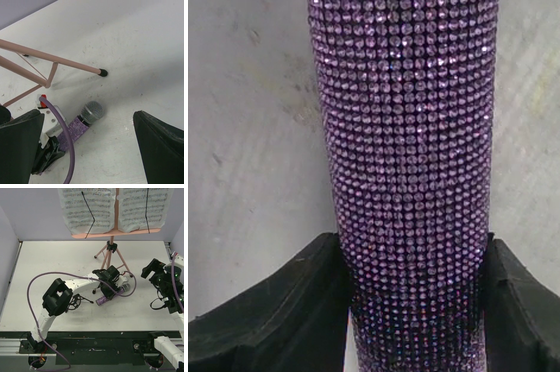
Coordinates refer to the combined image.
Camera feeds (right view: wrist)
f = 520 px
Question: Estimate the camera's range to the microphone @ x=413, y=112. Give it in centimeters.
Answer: Around 10.7 cm.

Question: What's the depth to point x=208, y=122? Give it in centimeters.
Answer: Around 14.6 cm.

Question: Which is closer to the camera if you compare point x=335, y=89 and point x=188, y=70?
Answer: Point x=335, y=89.

